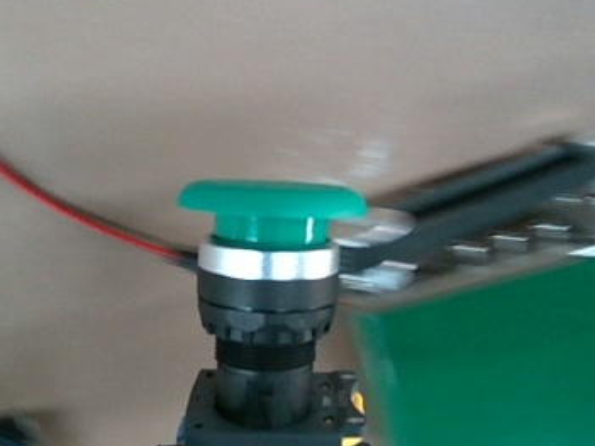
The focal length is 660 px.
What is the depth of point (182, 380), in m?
0.299
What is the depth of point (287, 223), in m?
0.124
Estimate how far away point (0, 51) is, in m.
0.248
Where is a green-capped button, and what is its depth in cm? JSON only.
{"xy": [270, 216], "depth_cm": 12.1}
